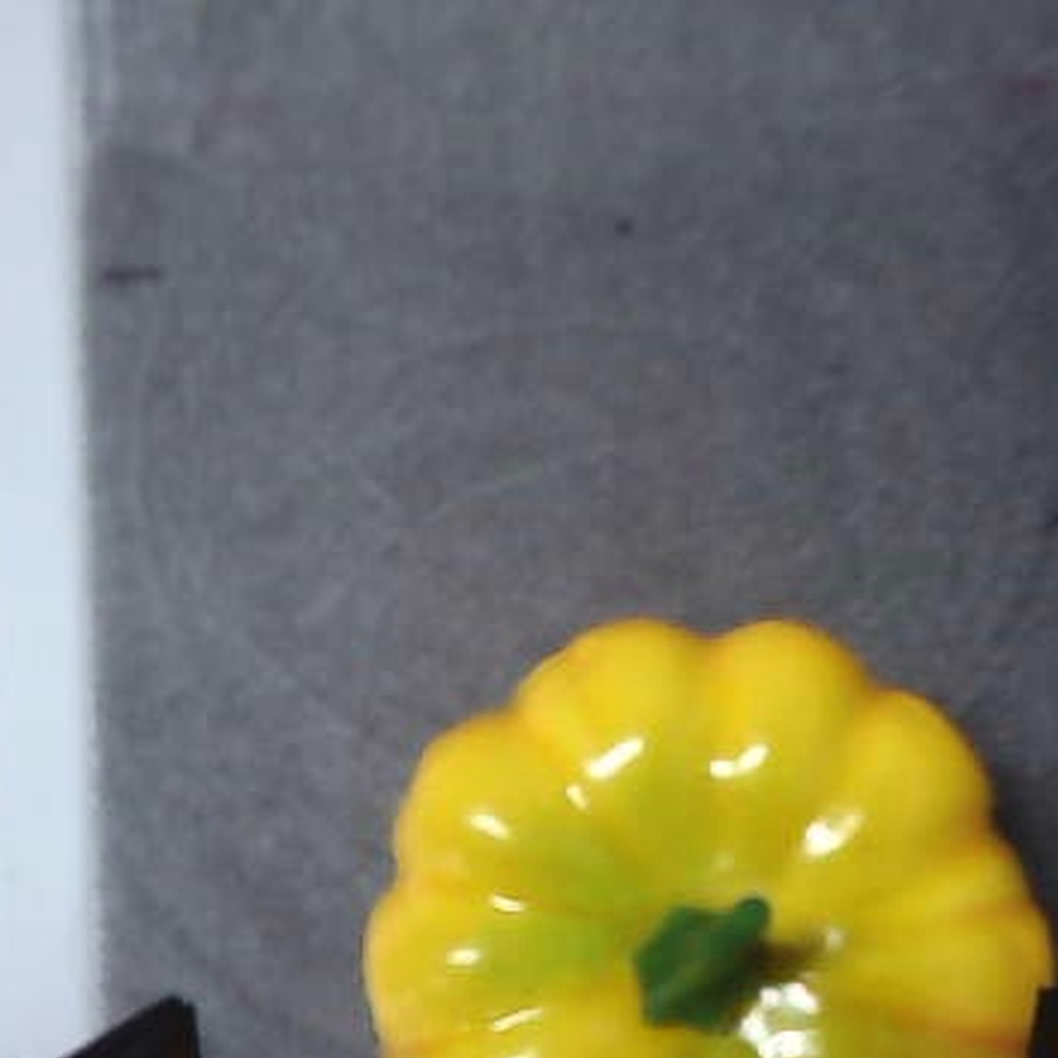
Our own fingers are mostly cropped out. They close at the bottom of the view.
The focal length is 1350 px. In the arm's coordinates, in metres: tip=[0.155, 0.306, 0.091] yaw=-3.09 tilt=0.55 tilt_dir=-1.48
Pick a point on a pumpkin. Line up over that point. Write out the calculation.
Pumpkin: at (831, 870)
Where the gripper would land: (626, 1030)
Error right in the picture ≈ 0.022 m
Error up in the picture ≈ 0.016 m
Picture right, in the arm's axes = (cos(yaw), sin(yaw)) = (cos(-3.09), sin(-3.09)) = (-0.999, -0.052)
Picture up, in the arm's axes = (-sin(yaw), cos(yaw)) = (0.052, -0.999)
Move = error right × picture right + error up × picture up = 0.022 × (-0.999, -0.052) + 0.016 × (0.052, -0.999) = (-0.021, -0.017) m
Target = tip + move = (0.155, 0.306) + (-0.021, -0.017) = (0.134, 0.289) m
Length of the move = √((-0.021)² + (-0.017)²) = 0.027 m
Lined up before the move (within 0.02 m)? 0.027 ≥ 0.02, so no
